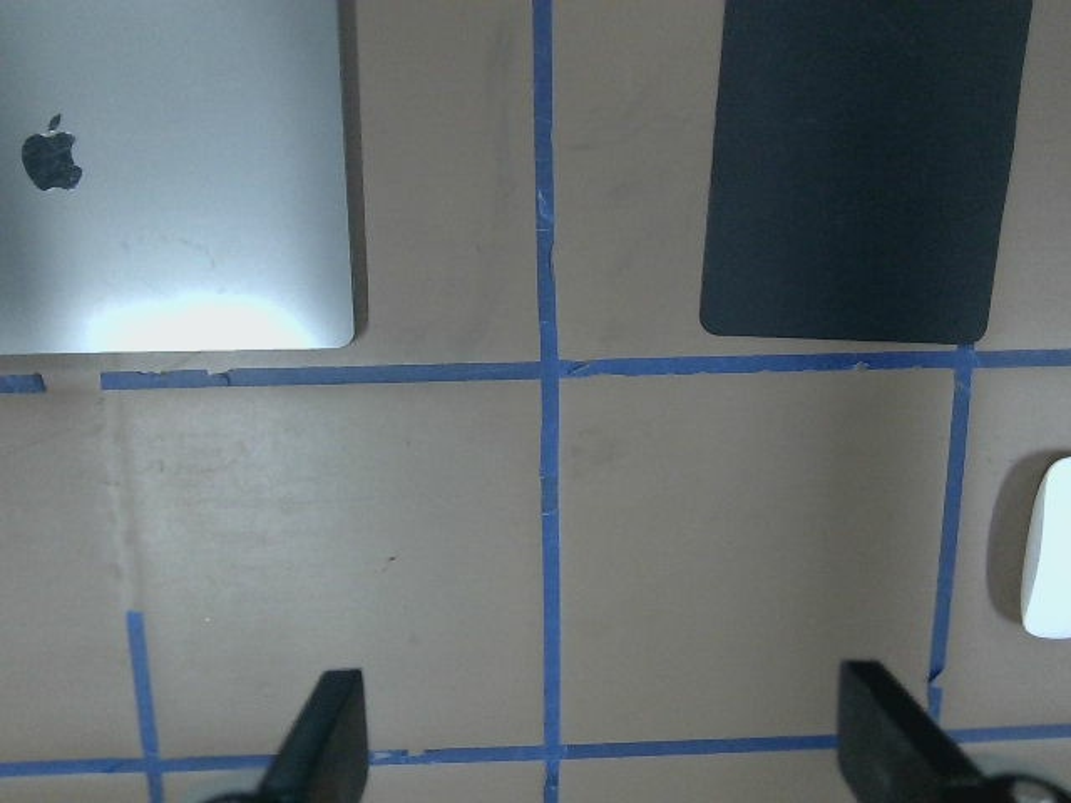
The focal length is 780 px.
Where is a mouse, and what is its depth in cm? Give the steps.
Position in the image: (1046, 567)
Edge pixels: (1045, 474), (1045, 638)
Apparent span = 638 - 474 = 164 px
Physical span ~ 10.4 cm
Distance = focal length * physical span / apparent span = 780 * 10.4 / 164 = 49.5 cm
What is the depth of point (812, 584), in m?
0.469
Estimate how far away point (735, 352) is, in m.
0.440
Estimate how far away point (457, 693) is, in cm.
47.6
